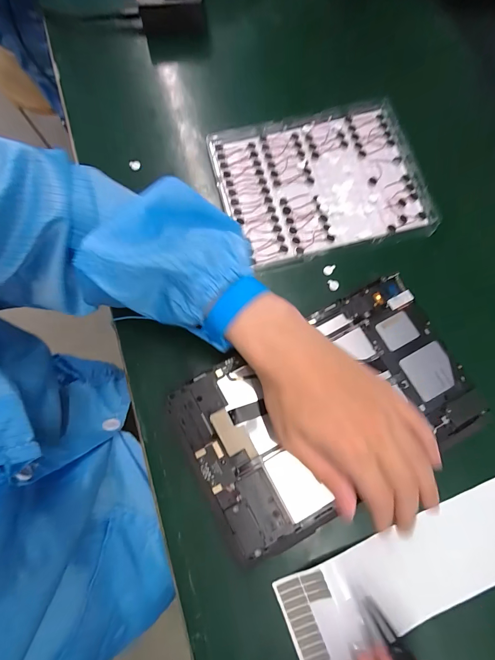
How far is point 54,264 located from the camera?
276 mm

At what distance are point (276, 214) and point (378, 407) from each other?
0.228 m

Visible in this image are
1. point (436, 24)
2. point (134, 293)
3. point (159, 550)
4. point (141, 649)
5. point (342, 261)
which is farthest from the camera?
point (141, 649)

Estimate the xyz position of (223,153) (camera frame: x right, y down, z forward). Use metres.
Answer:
(-0.026, -0.192, 0.352)

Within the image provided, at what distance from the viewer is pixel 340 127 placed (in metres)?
0.360

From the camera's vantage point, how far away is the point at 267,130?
36.2 cm

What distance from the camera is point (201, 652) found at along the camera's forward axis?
220mm

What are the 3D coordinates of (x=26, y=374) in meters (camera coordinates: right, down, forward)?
(-0.230, 0.048, 0.319)

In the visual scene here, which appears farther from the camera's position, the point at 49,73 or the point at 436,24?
the point at 49,73

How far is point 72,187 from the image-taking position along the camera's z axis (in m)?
0.244

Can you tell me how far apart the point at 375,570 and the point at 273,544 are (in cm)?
10.0

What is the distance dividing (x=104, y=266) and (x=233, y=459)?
0.172 meters

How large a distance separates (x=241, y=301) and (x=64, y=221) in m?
0.155

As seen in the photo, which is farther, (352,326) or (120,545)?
(120,545)

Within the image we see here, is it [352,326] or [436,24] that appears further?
[436,24]

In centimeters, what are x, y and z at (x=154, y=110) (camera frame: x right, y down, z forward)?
(-10.7, -25.1, 37.5)

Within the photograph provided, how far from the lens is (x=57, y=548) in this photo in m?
0.230

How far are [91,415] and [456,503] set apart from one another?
1.309 ft

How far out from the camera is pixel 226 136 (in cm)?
36.0

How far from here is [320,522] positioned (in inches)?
8.99

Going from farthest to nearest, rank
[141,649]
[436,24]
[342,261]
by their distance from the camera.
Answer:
[141,649] > [436,24] > [342,261]

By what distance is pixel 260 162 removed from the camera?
0.350 meters

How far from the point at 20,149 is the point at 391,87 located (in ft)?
2.416
